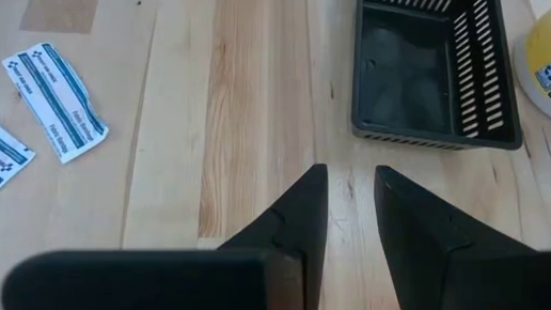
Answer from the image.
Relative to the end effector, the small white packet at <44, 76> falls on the left.
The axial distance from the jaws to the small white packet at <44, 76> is 13.5 cm.
